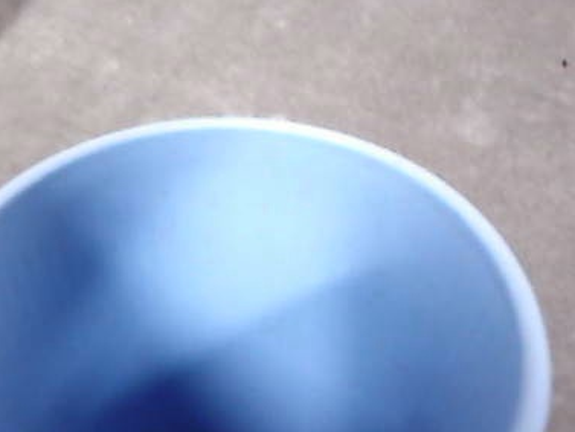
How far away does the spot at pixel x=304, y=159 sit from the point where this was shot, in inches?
Approximately 4 in
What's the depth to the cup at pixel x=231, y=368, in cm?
Approximately 13 cm
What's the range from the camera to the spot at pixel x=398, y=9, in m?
Approximately 0.31 m
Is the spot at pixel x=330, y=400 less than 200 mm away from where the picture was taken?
Yes
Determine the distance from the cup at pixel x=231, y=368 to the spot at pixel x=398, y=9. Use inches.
Approximately 9 in
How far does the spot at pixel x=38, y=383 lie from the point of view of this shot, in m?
Approximately 0.10 m
